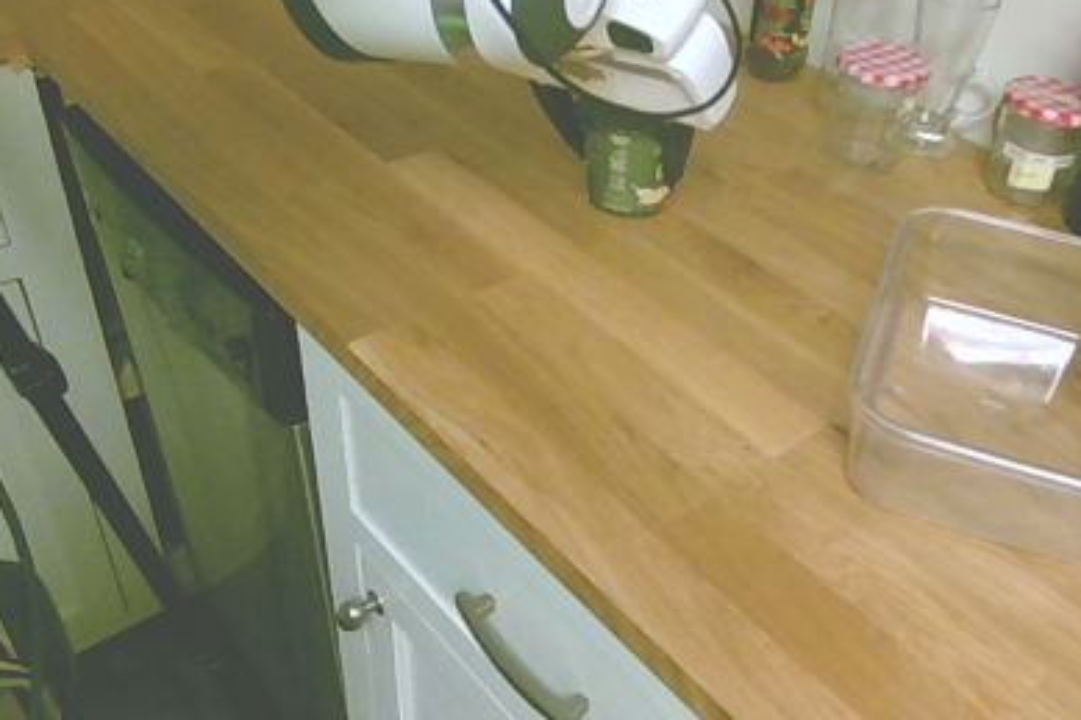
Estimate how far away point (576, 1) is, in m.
0.591
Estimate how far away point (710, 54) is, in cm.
71.0
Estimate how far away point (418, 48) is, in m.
0.605
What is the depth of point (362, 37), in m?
0.609
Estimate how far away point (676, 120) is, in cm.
78.0
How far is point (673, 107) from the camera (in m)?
0.754
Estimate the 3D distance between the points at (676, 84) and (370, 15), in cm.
21.8
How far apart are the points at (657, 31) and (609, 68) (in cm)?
8.3
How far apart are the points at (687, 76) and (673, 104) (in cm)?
4.6
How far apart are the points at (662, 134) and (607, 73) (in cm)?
6.8
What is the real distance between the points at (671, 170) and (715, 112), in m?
0.110
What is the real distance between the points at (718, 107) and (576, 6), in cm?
17.0
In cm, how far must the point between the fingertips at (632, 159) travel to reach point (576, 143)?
4.7
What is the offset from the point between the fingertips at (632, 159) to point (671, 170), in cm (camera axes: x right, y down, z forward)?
3.1, 1.5, -3.7
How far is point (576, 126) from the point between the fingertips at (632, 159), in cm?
5.3
